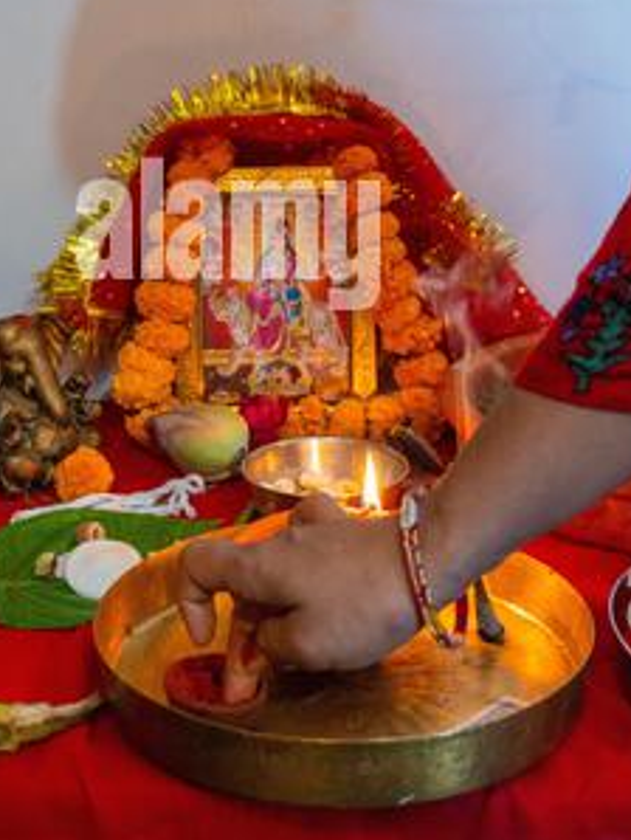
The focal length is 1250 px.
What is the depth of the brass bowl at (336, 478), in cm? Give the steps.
Edge pixels: (241, 469), (409, 475)
True size ≈ 15.5 cm
Size in the image = √((409 − 241)² + (475 − 469)²) = 168 px
Depth = focal length × true size ÷ size in the image = 1250 × 15.5 ÷ 168 = 115.3 cm
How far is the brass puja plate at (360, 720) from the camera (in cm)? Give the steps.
Edge pixels: (92, 642), (593, 654)
True size ≈ 31.9 cm
Size in the image = √((593 − 92)² + (654 − 642)²) = 501 px
Depth = focal length × true size ÷ size in the image = 1250 × 31.9 ÷ 501 = 79.6 cm
